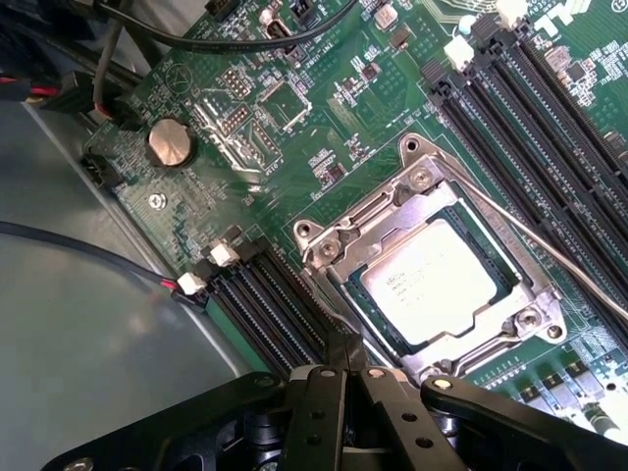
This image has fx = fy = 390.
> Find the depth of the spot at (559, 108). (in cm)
13.7
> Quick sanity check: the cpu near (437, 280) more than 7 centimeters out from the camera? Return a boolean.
True
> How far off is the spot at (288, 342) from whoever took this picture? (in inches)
6.9
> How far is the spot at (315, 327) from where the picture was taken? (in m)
0.172
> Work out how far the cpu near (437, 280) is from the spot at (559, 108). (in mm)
76
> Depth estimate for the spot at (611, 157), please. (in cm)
13.6
